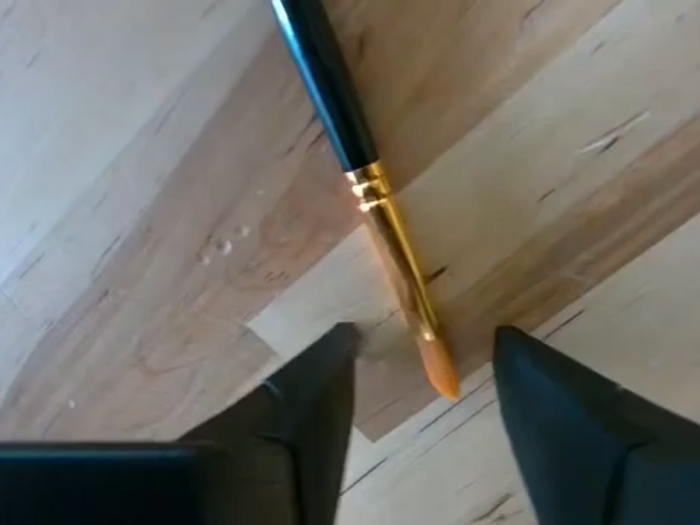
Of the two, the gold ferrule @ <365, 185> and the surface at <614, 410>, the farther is the gold ferrule @ <365, 185>.
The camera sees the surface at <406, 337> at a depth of 0.102m.
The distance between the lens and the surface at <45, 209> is 0.100m.
